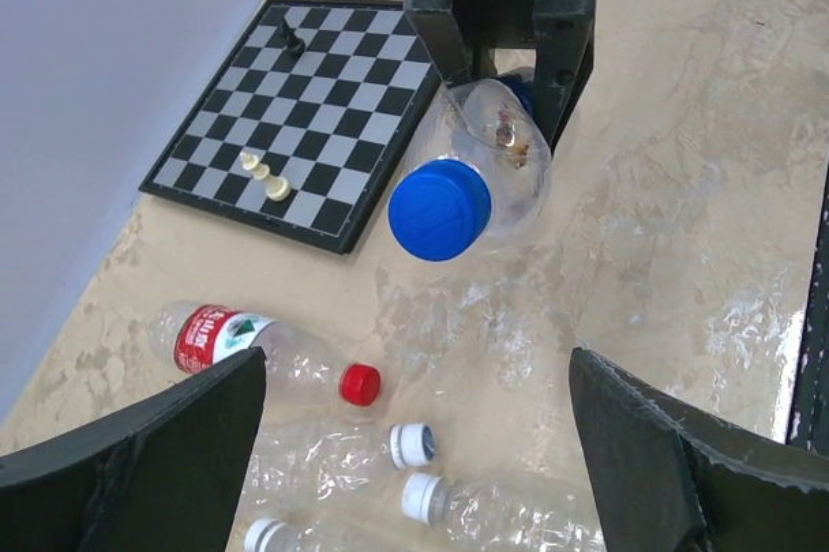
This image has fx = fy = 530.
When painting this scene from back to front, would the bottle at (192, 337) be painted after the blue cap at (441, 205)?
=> No.
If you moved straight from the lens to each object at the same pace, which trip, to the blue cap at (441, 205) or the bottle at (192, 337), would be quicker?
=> The blue cap.
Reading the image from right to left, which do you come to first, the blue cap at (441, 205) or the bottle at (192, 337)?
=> The blue cap.
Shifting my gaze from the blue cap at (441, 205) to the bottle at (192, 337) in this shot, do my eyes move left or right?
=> Left.
